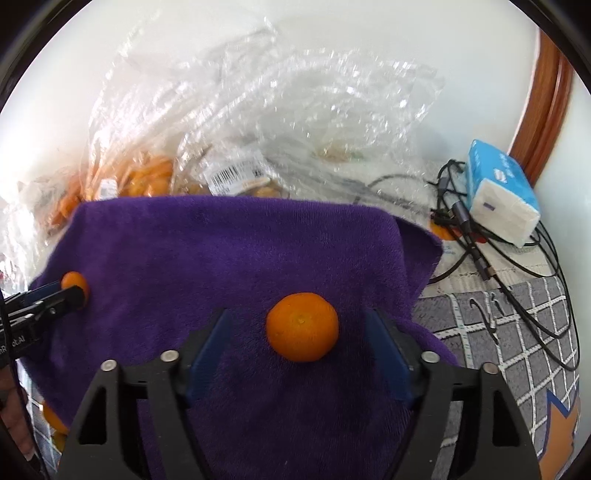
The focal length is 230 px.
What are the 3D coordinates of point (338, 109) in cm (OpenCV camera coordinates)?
(3.6, -13.2, 18.2)

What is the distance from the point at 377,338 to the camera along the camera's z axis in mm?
92

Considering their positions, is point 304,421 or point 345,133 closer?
point 304,421

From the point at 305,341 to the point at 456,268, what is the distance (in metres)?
0.147

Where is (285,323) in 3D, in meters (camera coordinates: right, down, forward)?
(-0.007, 0.037, 0.113)

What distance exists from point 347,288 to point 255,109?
0.602ft

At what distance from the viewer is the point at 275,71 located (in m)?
0.164

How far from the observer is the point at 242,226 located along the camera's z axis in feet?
0.550

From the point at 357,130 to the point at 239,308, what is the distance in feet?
0.637

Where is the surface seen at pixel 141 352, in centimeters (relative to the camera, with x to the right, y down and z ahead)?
(-11.3, 7.2, 12.1)

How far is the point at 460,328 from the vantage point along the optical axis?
0.128 m

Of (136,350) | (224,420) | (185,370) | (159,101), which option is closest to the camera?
(185,370)

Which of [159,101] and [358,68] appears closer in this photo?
[358,68]

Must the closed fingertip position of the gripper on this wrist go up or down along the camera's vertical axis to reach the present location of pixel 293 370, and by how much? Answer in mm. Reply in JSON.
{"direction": "down", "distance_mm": 34}

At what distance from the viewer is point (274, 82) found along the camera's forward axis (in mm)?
168

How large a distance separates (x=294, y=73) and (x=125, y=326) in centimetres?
25.2

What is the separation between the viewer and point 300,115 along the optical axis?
0.626ft

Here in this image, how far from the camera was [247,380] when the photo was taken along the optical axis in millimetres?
116

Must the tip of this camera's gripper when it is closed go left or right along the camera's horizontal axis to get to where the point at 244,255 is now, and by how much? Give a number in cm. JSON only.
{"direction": "left", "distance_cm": 4.2}

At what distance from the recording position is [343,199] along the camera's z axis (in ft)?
0.621

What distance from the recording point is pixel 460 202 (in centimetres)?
17.8

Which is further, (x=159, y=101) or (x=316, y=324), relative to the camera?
(x=159, y=101)

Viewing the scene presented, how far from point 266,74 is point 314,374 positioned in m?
0.252

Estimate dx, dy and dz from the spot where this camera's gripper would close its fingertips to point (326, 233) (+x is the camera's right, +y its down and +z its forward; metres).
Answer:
(0.017, -0.049, 0.028)

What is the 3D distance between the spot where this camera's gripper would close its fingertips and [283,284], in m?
0.030

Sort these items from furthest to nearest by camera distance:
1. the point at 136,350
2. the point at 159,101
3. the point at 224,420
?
the point at 159,101 → the point at 136,350 → the point at 224,420

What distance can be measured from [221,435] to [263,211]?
15.2 centimetres
